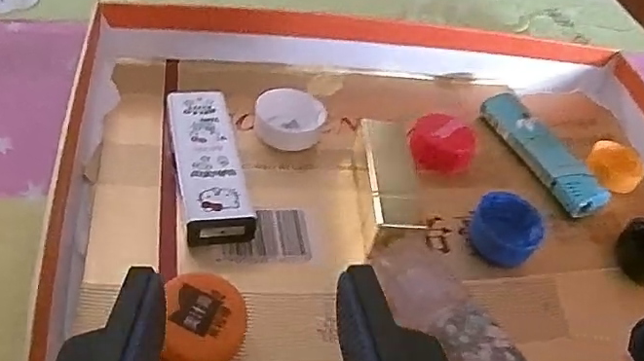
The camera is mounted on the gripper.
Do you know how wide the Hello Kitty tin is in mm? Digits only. 24
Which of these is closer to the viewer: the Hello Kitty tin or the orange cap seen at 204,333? orange cap
